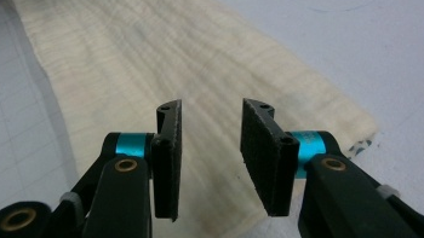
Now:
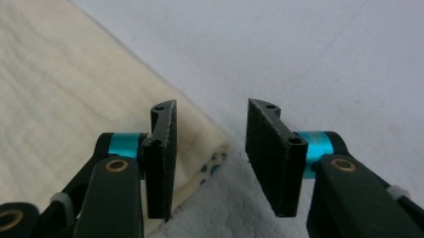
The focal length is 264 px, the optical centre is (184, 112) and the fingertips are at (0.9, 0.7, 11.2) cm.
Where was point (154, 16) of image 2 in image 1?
[294, 31]
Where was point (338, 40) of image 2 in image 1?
out of view
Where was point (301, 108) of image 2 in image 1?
out of view
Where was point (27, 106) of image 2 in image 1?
[199, 75]
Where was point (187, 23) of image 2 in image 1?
[322, 41]
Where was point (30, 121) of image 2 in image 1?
[203, 87]
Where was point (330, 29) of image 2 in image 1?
out of view
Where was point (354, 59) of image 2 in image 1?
out of view
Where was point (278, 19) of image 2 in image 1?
[406, 49]
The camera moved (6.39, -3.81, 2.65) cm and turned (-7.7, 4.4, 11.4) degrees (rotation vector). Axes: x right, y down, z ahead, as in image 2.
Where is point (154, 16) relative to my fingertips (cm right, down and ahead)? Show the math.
Same point in image 1: (294, 31)
Lens distortion: small
With the camera's turn undone = (294, 31) rotated by (7.7, -4.4, -11.4) degrees = (254, -26)
Disparity in x = 254 − 154 = 100 px
Pixels from centre = 254 − 184 = 70 px
Depth = (focal length × move right − pixels from centre × move ahead) ÷ disparity = (264 × 6.39 − 70 × 2.65) ÷ 100 = (1686.96 − 185.5) ÷ 100 = 1501.46 ÷ 100 = 15.0 cm
Right of the camera = (x − centre x) × depth ÷ focal length = (154 − 184) × 15.0 ÷ 264 = -1.7 cm
Down from the camera = (y − centre y) × depth ÷ focal length = (16 − 112) × 15.0 ÷ 264 = -5.5 cm
From the fingertips = (right, down, depth) − fingertips = (-1.7, -5.5, 15.0) − (0.9, 0.7, 11.2) = (-2.6, -6.2, 3.8) cm
If I closed now, would that point be between the fingertips? no
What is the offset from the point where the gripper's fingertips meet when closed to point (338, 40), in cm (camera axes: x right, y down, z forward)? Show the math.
Same point in image 1: out of view, so can't triangulate
Estimated depth ≈ 12.8 cm
Right of the camera = (x − centre x) × depth ÷ focal length = (338 − 184) × 12.8 ÷ 264 = 7.5 cm
Down from the camera = (y − centre y) × depth ÷ focal length = (40 − 112) × 12.8 ÷ 264 = -3.5 cm
From the fingertips = (right, down, depth) − fingertips = (7.5, -3.5, 12.8) − (0.9, 0.7, 11.2) = (6.6, -4.2, 1.6) cm
If I closed now, would that point be between the fingertips? no
